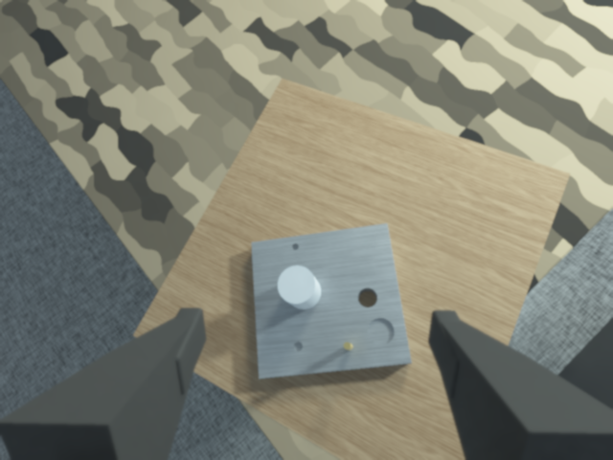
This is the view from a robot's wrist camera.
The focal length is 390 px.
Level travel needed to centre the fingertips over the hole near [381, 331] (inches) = 1.4
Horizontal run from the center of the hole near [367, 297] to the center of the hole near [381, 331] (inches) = 1.6
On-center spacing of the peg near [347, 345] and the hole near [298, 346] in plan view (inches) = 2.4
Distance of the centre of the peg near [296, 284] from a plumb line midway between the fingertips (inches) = 3.4
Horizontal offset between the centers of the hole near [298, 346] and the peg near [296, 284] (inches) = 2.5
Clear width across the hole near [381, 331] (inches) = 1.2
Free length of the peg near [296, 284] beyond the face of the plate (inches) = 2.1
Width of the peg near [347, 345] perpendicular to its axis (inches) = 0.3
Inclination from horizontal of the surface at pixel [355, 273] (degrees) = 0
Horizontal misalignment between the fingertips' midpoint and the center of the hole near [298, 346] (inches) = 2.5
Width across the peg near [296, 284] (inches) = 1.6
